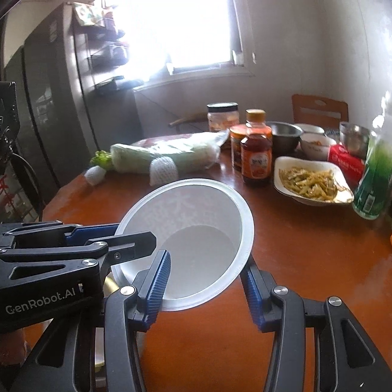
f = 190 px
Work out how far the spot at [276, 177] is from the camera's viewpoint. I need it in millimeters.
343mm.
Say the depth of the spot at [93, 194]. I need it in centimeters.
45.1cm.
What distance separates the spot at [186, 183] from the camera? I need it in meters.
0.163m.
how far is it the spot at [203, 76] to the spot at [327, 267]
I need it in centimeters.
136.7cm.
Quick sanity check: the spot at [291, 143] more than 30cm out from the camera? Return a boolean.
True
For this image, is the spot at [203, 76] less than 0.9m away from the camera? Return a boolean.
False
